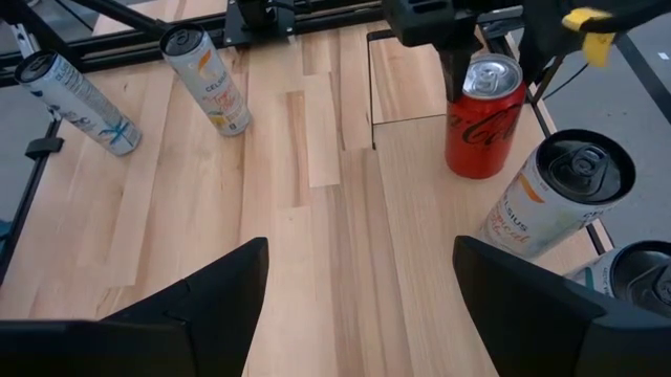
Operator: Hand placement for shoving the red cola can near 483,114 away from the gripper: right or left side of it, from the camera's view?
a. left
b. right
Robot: a
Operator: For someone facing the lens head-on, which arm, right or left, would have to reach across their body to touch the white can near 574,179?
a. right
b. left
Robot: a
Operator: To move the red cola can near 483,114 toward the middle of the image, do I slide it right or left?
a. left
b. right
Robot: a
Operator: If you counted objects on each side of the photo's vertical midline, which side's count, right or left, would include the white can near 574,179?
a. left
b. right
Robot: b
